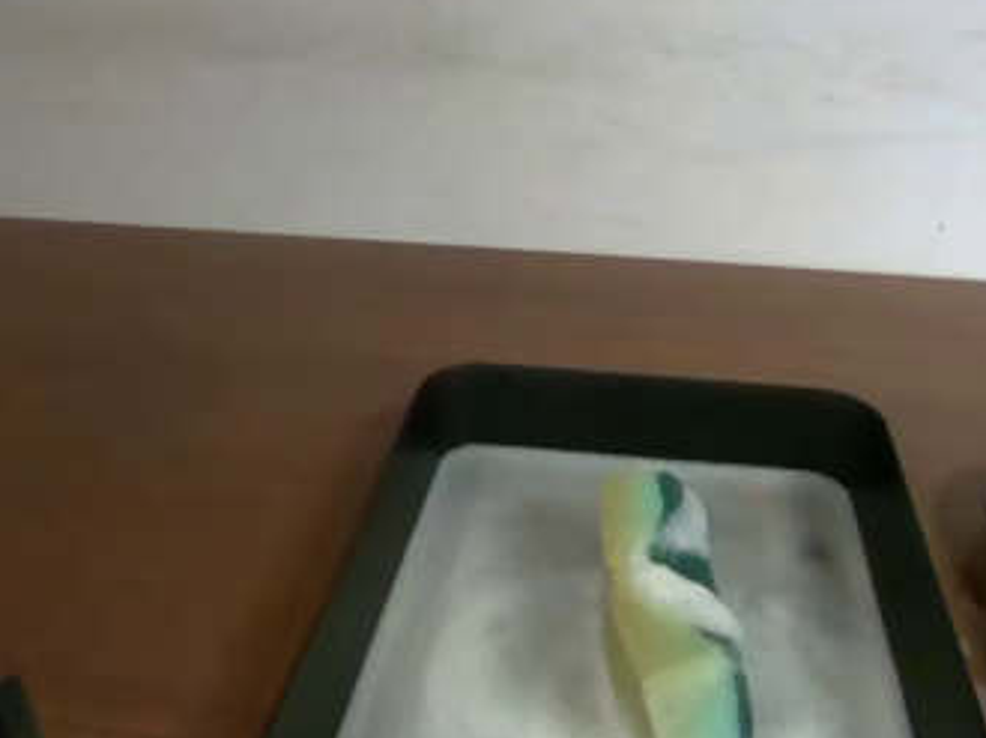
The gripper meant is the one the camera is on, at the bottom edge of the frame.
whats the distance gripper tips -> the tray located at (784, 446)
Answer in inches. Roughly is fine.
Approximately 13 inches

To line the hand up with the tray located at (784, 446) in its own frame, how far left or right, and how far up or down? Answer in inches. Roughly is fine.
Right 4 inches, down 5 inches

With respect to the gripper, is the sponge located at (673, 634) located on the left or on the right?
Right

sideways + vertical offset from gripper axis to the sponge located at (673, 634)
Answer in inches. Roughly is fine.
Right 2 inches, down 4 inches

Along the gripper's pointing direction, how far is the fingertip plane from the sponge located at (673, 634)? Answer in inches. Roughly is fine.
Approximately 5 inches

